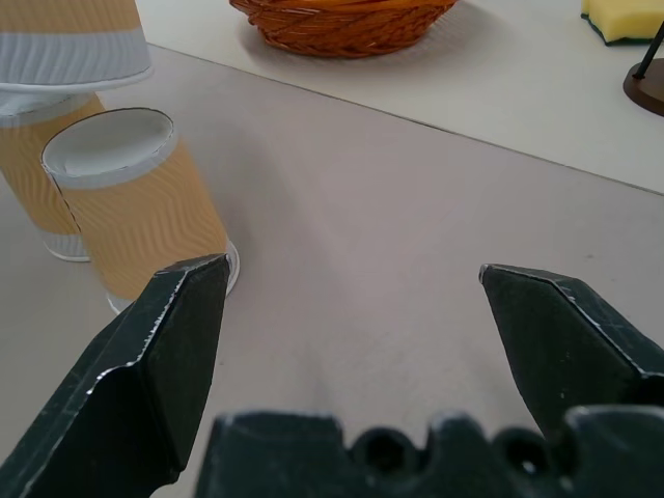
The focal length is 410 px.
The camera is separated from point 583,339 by 68 mm.
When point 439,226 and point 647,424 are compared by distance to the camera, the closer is point 647,424.
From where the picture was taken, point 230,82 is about 392 mm away.
